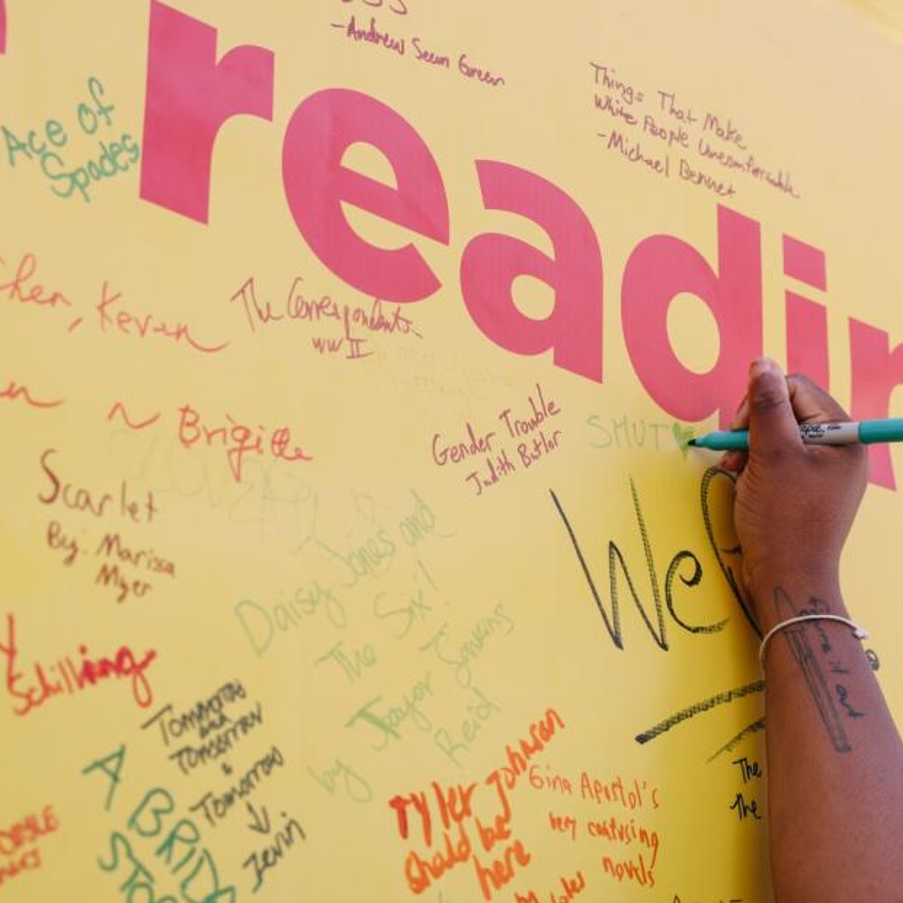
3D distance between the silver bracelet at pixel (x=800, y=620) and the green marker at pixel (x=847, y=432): 0.103m
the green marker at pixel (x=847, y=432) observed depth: 1.048m
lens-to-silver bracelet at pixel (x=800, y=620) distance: 1.034m
